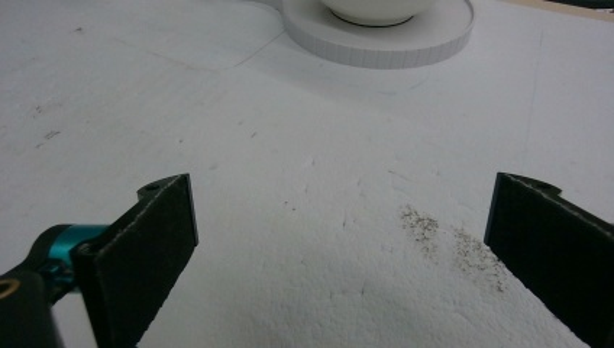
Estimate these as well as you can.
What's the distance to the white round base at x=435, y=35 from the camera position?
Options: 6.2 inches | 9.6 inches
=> 9.6 inches
